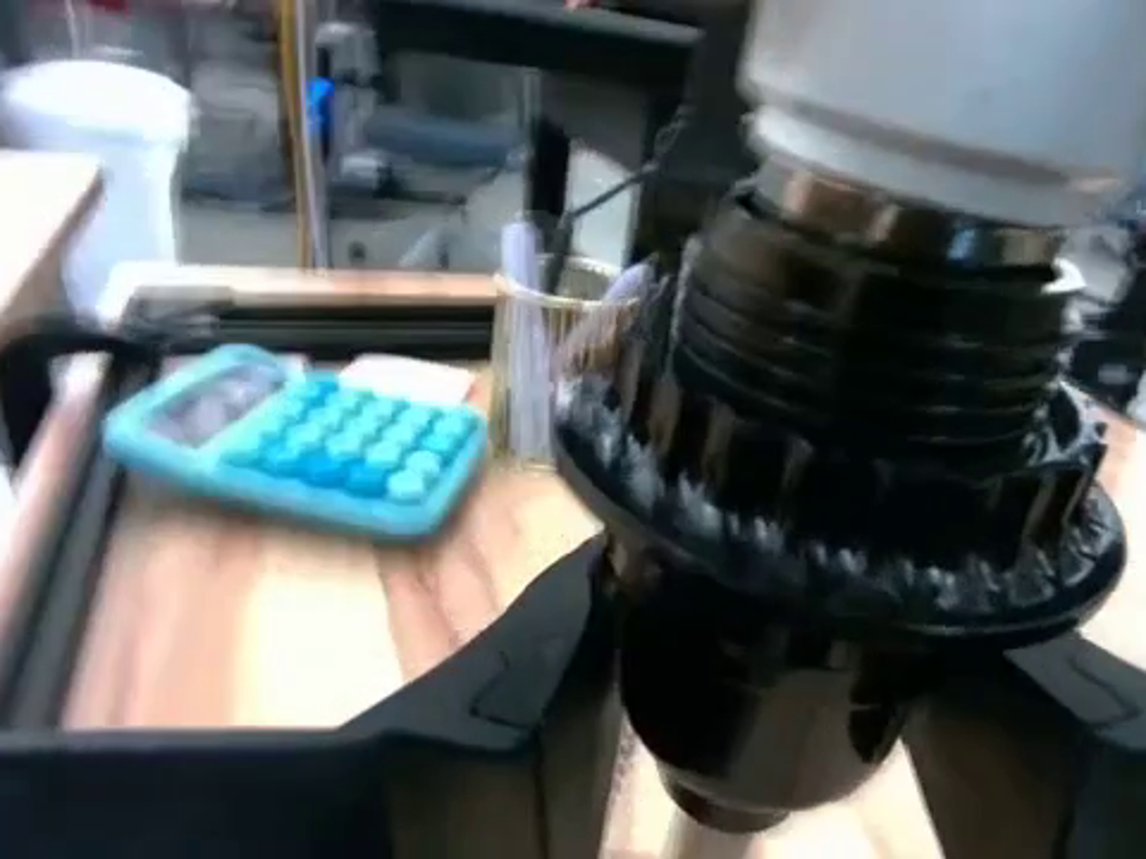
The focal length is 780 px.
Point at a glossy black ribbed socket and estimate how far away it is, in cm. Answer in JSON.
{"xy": [829, 440], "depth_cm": 6.9}
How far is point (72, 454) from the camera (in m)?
0.36
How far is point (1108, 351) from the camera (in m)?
0.85
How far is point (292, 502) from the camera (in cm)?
34.9
